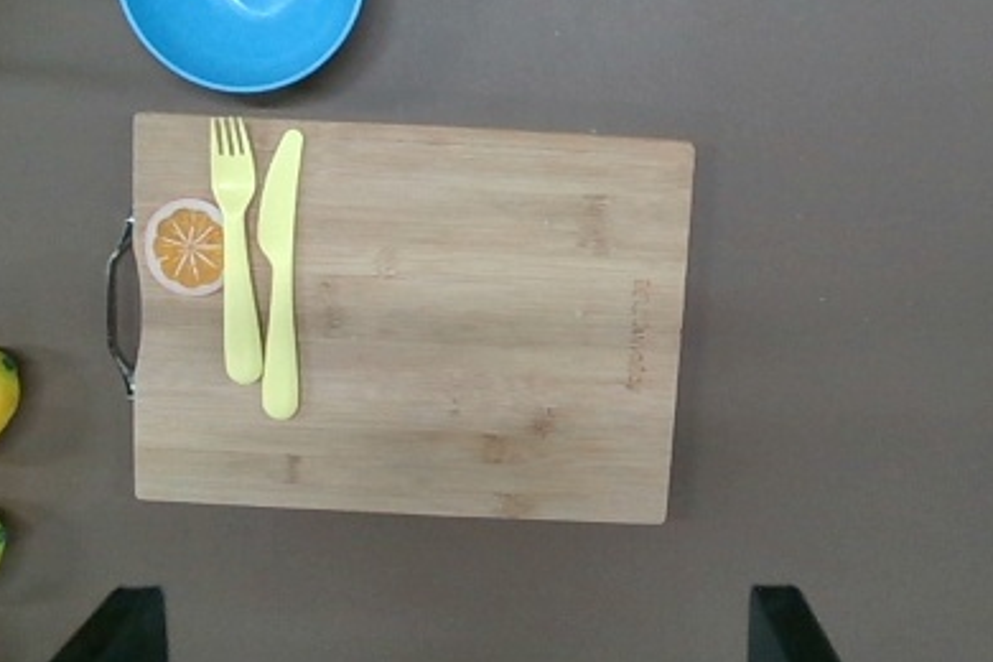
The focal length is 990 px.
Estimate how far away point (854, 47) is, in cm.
59.2
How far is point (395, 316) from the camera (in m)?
0.592
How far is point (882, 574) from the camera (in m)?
0.631
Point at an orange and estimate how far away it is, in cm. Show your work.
Location: (184, 248)
Endpoints: (183, 199), (183, 294)
Size in the image = 294 - 199 = 95 px
Actual size ≈ 5.6 cm
Distance from the camera = focal length * actual size / size in the image = 990 * 5.6 / 95 = 58.4 cm
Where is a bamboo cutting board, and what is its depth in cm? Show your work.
Location: (490, 286)
Endpoints: (142, 305), (679, 334)
Size in the image = sqrt((679 - 142)^2 + (334 - 305)^2) = 538 px
Actual size ≈ 32.1 cm
Distance from the camera = focal length * actual size / size in the image = 990 * 32.1 / 538 = 59.1 cm
